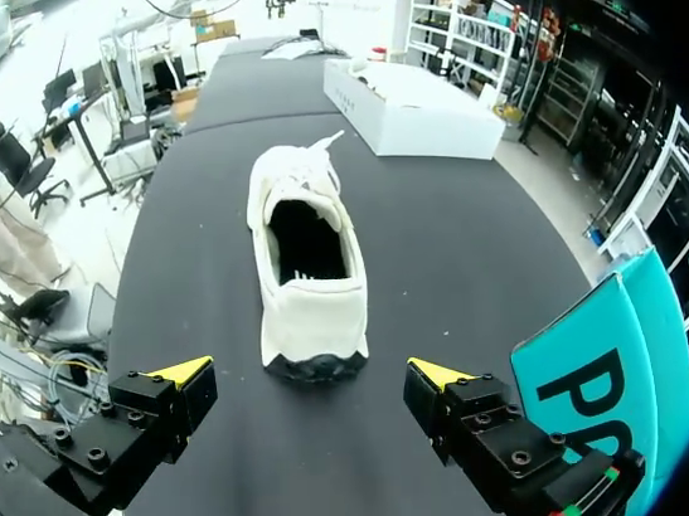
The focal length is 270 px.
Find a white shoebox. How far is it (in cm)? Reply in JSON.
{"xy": [406, 111], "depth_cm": 34.8}
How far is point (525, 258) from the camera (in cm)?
29.8
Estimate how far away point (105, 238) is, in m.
1.326
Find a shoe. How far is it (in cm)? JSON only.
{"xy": [311, 271], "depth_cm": 23.0}
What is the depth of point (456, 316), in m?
0.249
